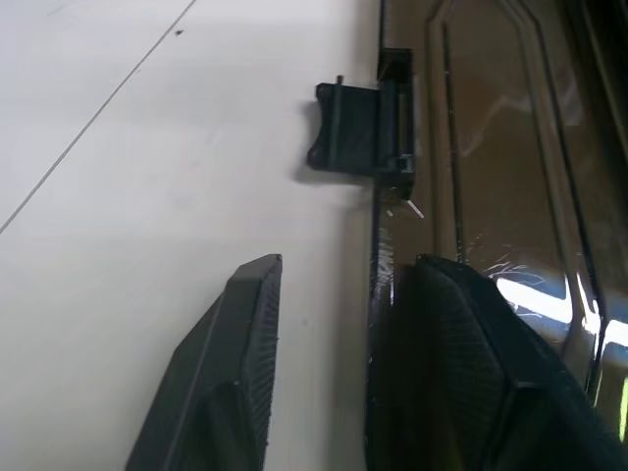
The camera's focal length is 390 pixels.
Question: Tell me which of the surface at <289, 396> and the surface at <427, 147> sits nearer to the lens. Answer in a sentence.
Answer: Pretty sure it's the surface at <289, 396>.

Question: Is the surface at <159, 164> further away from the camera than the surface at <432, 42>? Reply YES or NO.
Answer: NO

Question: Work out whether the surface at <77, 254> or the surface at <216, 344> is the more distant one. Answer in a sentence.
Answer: It would be the surface at <77, 254>.

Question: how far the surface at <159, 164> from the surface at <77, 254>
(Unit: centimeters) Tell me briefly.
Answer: Approximately 3.7 cm.

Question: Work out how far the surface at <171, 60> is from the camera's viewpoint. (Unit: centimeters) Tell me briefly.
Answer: Around 14.8 cm.

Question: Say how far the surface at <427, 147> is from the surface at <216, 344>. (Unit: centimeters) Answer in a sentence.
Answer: I'd say 9.3 cm.

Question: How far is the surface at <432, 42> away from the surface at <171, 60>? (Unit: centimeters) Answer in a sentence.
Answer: It comes to 10.1 cm.

